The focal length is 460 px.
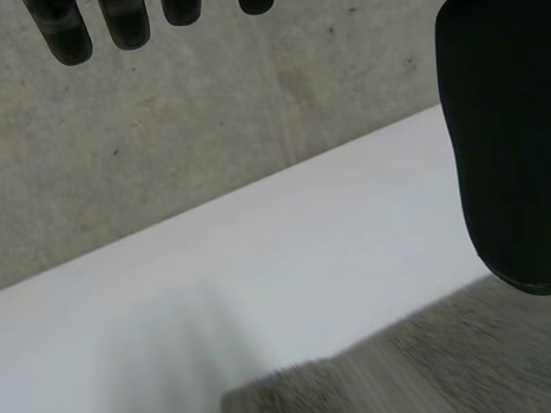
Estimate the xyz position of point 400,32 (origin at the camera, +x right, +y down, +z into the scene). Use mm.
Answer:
(174, -243, 636)

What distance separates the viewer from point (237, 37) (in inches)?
21.69

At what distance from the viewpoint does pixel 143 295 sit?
42.9 centimetres

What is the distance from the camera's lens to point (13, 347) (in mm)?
413

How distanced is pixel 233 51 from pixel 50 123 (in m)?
0.224

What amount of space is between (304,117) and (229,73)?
0.389 feet

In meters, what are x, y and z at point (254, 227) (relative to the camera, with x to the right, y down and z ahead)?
(-0.023, 0.022, 0.491)

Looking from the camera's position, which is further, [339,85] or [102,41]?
[339,85]

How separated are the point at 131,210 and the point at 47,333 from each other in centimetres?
18.2

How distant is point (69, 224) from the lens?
536mm

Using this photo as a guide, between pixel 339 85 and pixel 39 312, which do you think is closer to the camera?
pixel 39 312

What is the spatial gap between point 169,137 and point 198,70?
8.7cm

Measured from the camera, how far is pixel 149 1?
19.66 inches

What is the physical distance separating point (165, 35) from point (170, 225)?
0.723ft

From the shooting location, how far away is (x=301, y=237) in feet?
1.452

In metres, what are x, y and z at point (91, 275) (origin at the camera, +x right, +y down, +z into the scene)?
(-0.199, 0.074, 0.501)

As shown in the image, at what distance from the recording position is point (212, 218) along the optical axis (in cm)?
54.1

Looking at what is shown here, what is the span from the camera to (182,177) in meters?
0.574

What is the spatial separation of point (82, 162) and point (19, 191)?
2.87 inches

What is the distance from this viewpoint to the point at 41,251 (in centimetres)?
53.3
